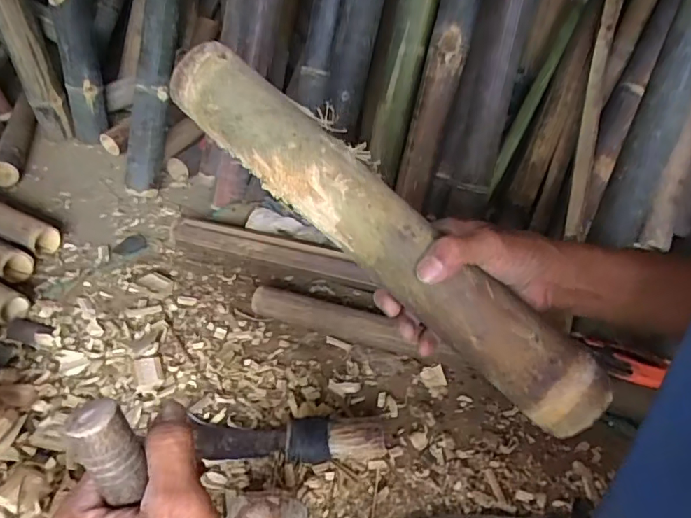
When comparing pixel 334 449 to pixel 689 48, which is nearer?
pixel 334 449

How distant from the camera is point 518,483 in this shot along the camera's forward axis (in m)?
0.606

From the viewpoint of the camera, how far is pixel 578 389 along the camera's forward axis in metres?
0.365

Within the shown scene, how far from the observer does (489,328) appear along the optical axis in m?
0.379

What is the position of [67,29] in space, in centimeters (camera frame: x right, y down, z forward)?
(-54.9, -45.4, 103.3)

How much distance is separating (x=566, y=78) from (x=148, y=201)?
0.820 meters

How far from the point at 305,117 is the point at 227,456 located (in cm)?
38.2

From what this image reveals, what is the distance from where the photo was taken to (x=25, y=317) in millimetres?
725

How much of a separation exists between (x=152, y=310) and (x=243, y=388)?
20.2 cm

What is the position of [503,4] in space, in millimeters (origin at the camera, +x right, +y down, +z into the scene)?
(237, -383, 791)

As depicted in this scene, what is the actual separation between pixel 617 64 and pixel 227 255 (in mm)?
799

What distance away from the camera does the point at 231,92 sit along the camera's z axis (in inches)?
16.32

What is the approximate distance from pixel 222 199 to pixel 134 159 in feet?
0.569

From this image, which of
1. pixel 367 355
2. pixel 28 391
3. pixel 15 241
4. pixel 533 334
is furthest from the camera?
pixel 15 241

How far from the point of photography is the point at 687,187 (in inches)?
39.00

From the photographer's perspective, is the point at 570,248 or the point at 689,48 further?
the point at 689,48

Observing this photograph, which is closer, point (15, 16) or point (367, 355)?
point (367, 355)

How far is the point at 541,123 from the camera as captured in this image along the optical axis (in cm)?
96.5

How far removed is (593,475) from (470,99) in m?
0.610

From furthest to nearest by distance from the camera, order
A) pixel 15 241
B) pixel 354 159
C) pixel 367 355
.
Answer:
1. pixel 15 241
2. pixel 367 355
3. pixel 354 159

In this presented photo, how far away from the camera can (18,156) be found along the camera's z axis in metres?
1.021

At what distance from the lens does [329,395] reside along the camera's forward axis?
675mm

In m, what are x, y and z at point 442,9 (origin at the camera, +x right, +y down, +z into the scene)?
(0.157, -0.403, 0.849)
